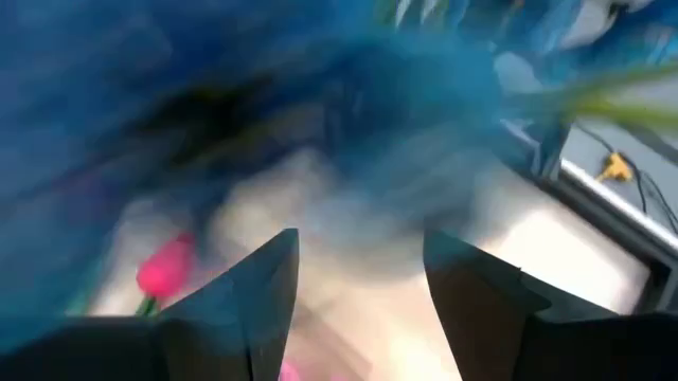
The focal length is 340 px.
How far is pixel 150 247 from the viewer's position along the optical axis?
0.917 feet

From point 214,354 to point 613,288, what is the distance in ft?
1.171

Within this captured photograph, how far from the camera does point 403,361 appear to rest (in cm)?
26.4

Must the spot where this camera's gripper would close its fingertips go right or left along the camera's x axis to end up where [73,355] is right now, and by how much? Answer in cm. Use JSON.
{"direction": "left", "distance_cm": 3.7}

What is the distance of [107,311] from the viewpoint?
0.260 meters

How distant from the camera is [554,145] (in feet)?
0.980

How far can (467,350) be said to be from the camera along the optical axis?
0.080 meters

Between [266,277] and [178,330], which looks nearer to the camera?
[178,330]

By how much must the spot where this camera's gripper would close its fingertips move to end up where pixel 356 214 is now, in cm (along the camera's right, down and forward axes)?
(0.6, 0.5, 19.0)

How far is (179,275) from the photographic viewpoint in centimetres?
24.5

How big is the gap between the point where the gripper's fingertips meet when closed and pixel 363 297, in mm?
183

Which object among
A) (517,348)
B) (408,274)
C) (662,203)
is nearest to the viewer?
(517,348)

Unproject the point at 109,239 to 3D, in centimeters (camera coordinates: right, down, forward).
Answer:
(-18.6, 4.3, 27.9)

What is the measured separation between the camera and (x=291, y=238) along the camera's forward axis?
9.7 cm

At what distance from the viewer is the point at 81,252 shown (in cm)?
27.3

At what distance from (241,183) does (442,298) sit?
240 mm

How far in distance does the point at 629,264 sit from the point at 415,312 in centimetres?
19.7

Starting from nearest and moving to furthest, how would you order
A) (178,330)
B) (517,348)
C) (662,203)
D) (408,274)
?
(178,330), (517,348), (408,274), (662,203)

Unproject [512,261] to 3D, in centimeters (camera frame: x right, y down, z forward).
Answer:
(15.0, 6.5, 29.4)

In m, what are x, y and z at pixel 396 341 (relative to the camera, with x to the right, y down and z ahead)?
(0.046, 0.121, 0.268)

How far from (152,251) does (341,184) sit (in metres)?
0.166

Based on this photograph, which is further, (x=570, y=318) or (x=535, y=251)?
(x=535, y=251)

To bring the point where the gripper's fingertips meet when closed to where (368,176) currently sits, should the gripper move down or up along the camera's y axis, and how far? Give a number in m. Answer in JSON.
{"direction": "up", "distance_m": 0.028}

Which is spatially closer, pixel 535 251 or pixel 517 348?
pixel 517 348

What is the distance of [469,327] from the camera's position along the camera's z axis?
0.258ft

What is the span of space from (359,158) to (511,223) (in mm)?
147

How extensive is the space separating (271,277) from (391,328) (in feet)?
0.743
